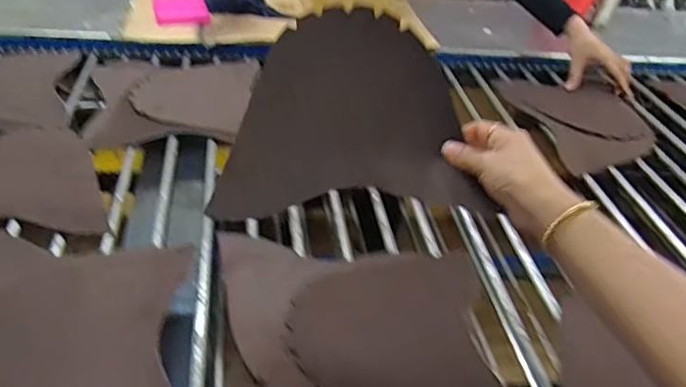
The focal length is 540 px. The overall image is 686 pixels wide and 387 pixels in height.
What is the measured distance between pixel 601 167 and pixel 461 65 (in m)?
0.366

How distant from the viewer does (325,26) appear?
0.547 m

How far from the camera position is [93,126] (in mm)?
783

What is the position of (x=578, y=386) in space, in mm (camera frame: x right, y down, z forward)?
(229, 189, 550)

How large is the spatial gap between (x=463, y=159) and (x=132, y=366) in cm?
36.8

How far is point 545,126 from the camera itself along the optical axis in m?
0.964

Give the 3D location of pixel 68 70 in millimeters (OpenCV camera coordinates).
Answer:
(-487, -218, 908)

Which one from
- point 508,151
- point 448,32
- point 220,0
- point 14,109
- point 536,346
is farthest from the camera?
point 448,32

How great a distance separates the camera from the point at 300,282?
0.599 meters

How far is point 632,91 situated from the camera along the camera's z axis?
3.586ft

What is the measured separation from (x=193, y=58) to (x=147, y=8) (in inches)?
7.25

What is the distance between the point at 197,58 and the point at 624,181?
76.2 cm

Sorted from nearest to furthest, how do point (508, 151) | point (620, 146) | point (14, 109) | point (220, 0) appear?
point (508, 151)
point (14, 109)
point (620, 146)
point (220, 0)

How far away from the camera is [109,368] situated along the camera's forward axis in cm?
49.2

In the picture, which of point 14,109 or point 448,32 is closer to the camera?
point 14,109

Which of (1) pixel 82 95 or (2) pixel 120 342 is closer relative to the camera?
(2) pixel 120 342

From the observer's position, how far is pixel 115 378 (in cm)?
48.5

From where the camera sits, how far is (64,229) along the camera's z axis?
0.613m

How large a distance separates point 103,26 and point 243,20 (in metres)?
0.272

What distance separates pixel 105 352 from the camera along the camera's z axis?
1.649ft

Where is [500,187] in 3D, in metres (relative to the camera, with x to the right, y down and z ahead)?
(0.131, -0.005, 0.463)

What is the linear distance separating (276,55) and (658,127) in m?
0.796

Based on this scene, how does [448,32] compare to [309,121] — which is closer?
[309,121]
